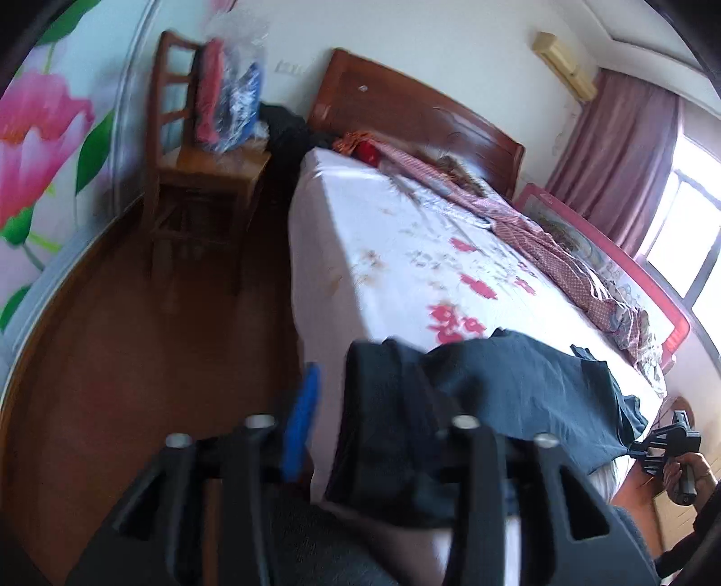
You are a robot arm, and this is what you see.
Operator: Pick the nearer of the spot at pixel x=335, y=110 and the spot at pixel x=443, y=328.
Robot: spot at pixel x=443, y=328
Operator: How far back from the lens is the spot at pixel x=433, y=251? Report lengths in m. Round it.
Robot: 0.58
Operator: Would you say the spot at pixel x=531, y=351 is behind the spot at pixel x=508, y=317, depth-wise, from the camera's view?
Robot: no
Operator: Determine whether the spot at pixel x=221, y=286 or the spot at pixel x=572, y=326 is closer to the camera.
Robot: spot at pixel x=572, y=326
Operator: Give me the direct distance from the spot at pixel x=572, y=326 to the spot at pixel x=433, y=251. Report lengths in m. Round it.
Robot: 0.51
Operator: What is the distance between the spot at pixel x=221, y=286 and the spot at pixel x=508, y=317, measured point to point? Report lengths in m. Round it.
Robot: 0.91
